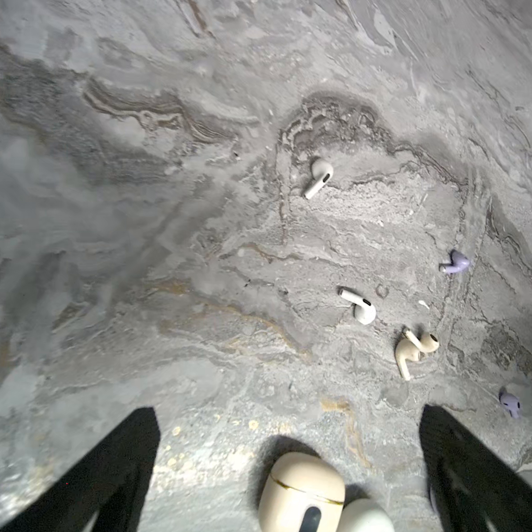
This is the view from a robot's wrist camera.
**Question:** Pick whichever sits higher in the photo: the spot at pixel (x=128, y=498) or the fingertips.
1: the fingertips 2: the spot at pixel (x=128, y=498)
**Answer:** 1

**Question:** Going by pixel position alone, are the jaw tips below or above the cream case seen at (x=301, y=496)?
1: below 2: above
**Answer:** 2

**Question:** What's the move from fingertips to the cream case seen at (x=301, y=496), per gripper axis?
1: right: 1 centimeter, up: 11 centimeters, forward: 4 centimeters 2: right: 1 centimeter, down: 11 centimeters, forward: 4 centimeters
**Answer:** 2

